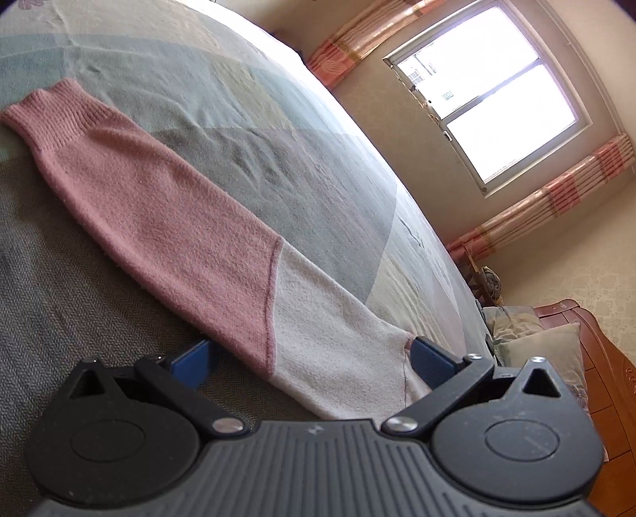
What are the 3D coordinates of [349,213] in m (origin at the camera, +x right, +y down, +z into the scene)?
(0.047, -0.075, 0.397)

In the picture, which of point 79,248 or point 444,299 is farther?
point 444,299

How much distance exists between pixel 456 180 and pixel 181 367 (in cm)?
238.4

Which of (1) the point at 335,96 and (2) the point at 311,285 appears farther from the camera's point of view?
(1) the point at 335,96

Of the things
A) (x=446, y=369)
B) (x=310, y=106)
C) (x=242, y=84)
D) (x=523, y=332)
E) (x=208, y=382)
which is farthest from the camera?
(x=523, y=332)

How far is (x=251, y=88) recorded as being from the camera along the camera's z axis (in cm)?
37.1

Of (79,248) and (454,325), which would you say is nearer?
(79,248)

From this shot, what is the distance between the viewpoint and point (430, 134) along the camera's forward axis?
78.06 inches

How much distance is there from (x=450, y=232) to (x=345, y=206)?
82.82 inches

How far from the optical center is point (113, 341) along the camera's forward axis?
0.099m

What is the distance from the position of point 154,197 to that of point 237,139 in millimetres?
143

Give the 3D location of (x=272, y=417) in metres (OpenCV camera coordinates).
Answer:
(-0.022, 0.078, 0.141)

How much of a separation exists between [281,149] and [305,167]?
4.2 centimetres

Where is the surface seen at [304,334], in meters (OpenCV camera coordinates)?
(-0.007, 0.043, 0.192)

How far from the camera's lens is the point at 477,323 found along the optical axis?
39.61 inches

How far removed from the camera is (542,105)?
162.5 cm

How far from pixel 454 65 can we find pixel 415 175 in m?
1.029

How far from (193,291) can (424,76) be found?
249.8 cm

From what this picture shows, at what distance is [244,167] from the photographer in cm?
25.0

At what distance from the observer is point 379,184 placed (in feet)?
2.316

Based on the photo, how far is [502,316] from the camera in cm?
136.1

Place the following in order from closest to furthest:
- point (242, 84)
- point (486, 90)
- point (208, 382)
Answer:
point (208, 382) < point (242, 84) < point (486, 90)

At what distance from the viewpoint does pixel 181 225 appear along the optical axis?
0.158 m
